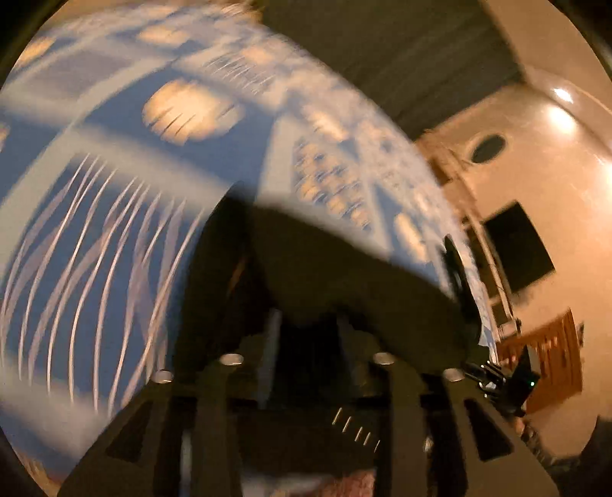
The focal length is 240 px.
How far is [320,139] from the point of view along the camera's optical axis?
1.363 feet

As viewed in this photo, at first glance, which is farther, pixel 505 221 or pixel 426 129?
pixel 426 129

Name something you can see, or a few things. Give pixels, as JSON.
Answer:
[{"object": "oval mirror", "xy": [488, 147]}, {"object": "bedspread", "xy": [96, 191]}, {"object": "dark screen", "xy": [516, 245]}, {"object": "pants", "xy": [337, 260]}]

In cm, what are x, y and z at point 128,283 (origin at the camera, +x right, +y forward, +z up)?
(-11.4, 11.8, -1.8)

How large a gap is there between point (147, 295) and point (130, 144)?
0.147m

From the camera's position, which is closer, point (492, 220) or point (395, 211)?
point (395, 211)

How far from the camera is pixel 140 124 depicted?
17.0 centimetres

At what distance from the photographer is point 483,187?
2.140 metres

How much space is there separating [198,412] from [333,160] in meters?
0.422

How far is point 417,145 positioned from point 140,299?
11.457 ft

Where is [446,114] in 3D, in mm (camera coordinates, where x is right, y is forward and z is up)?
(1977, 2436, 2006)

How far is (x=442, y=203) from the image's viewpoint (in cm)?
109.5

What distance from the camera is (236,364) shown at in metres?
0.074

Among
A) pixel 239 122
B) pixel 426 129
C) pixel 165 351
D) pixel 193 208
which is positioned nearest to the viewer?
pixel 165 351

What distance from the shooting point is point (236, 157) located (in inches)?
9.56

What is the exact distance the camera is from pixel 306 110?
1.514 ft

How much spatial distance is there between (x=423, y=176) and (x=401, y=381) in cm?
127.3

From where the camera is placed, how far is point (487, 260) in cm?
168.8
